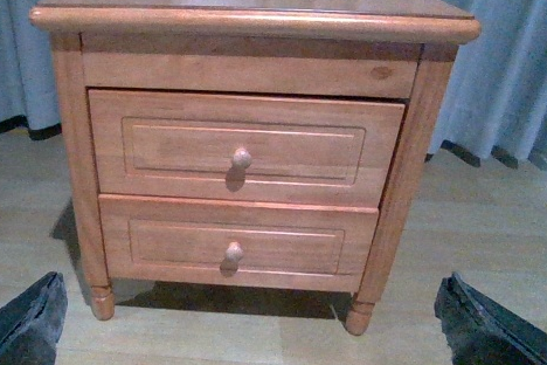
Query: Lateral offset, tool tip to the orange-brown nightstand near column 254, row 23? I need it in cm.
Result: The sideways correction needed to align the end effector with the orange-brown nightstand near column 254, row 23 is 3.9 centimetres to the right.
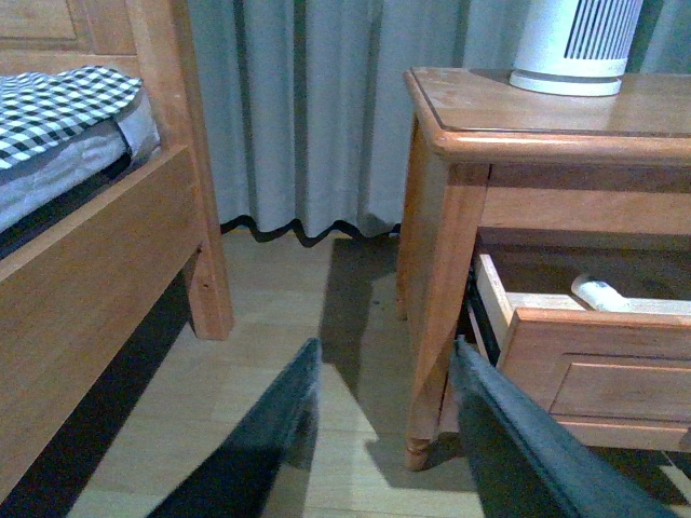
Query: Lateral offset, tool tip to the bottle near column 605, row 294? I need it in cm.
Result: The sideways correction needed to align the end effector with the bottle near column 605, row 294 is 23.5 centimetres to the right.
